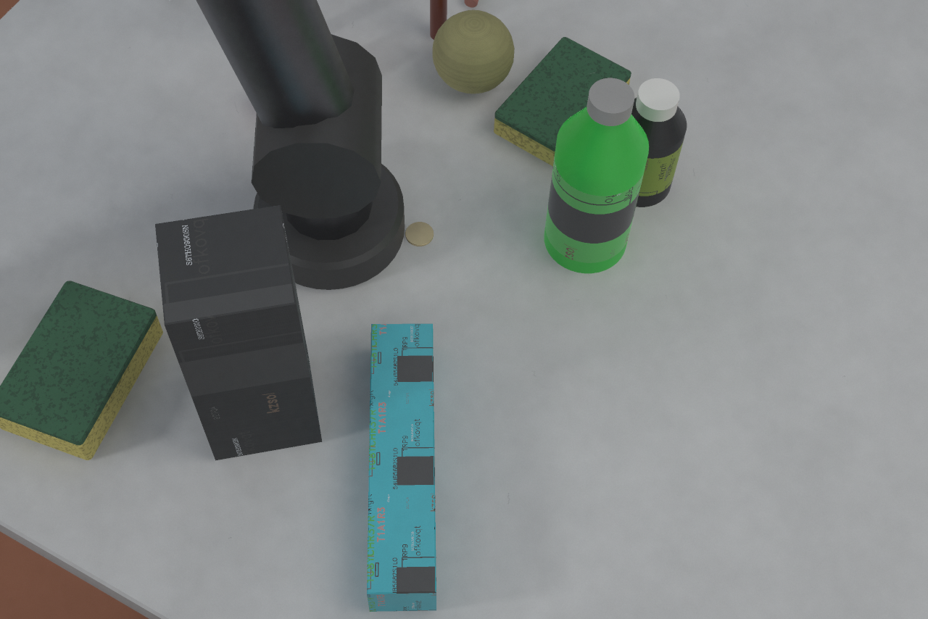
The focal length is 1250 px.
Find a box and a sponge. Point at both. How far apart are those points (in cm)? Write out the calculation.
Box: at (402, 470), depth: about 82.0 cm
Sponge: at (77, 370), depth: about 86.0 cm
Gap across the image: about 23.4 cm
Depth gap = 86.0 - 82.0 = 4.0 cm
Distance = sqrt(gap across the image^2 + depth gap^2) = sqrt(23.4^2 + 4.0^2) = 23.7 cm
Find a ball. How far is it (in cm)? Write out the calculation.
Position in the image: (473, 51)
Opposite edges: (444, 22), (502, 81)
Span in pixels = sqrt((502 - 444)^2 + (81 - 22)^2) = 83 px
True span: about 6.5 cm
Depth = focal length * true span / span in pixels = 1250 * 6.5 / 83 = 97.9 cm
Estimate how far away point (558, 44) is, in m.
1.03
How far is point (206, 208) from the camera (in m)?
0.97
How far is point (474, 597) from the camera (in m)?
0.82
